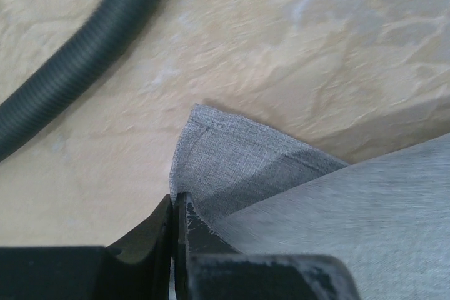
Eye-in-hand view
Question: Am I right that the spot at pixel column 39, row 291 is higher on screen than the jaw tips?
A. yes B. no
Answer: B.

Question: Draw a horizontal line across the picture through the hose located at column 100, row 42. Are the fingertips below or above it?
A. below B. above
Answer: A.

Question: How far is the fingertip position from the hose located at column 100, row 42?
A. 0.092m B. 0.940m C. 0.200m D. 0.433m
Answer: A.

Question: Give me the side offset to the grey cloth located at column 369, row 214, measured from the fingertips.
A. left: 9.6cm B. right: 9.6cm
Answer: B.

